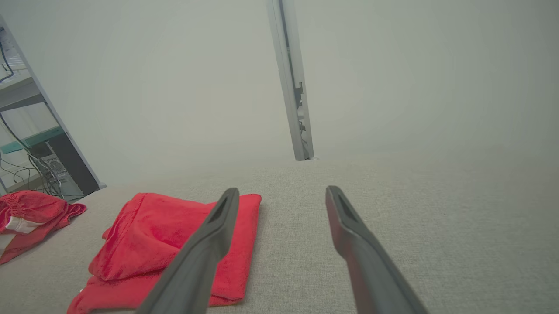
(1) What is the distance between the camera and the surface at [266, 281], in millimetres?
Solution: 219 mm
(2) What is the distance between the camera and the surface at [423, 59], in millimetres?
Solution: 573 mm
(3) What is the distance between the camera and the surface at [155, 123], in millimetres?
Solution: 806 mm
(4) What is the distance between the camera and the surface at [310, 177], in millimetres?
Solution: 390 mm
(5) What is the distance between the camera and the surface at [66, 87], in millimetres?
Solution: 797 mm
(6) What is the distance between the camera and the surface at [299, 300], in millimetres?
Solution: 198 mm
